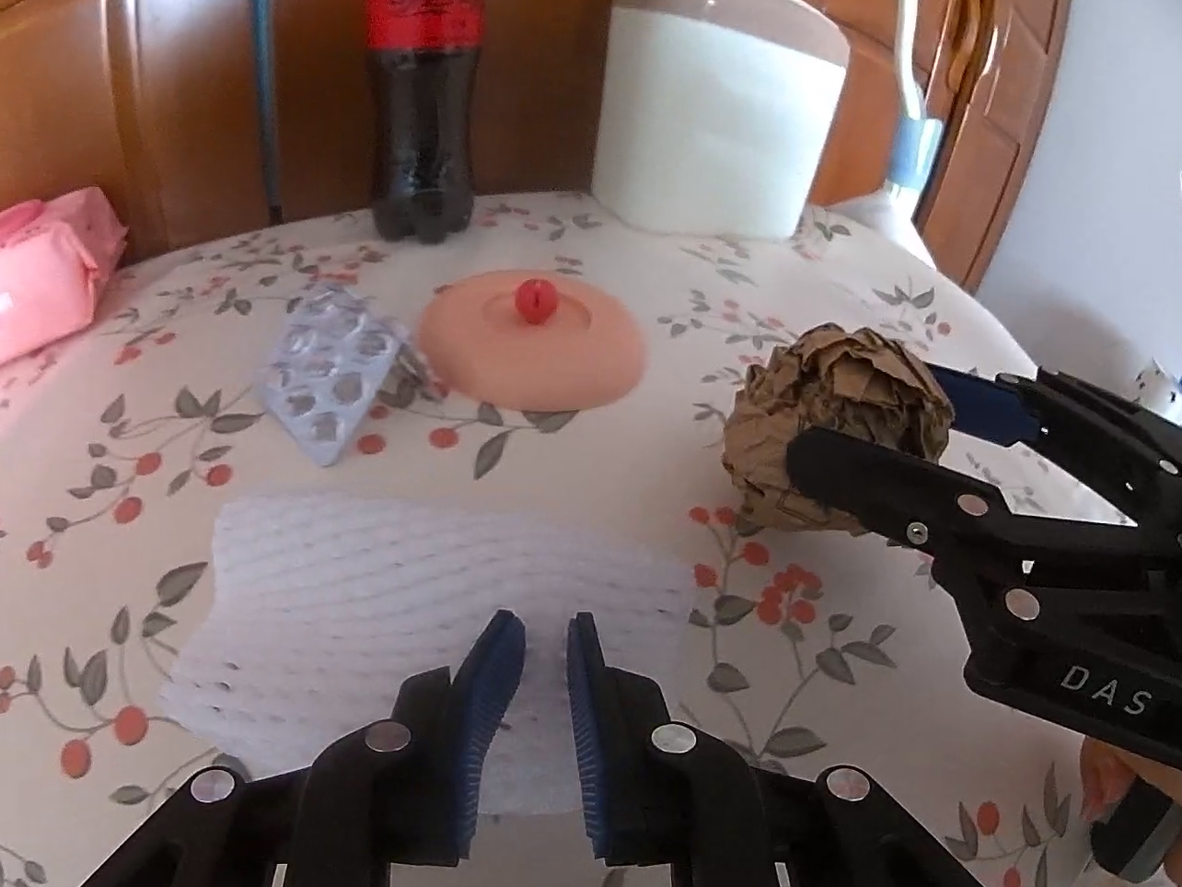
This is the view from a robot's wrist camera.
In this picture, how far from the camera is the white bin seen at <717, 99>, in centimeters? Around 27.1 cm
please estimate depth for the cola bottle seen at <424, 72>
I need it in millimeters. Around 224 mm
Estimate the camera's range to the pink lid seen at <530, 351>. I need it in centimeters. Around 21.7 cm
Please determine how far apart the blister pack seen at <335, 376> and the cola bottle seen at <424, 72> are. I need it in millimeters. Around 180 mm
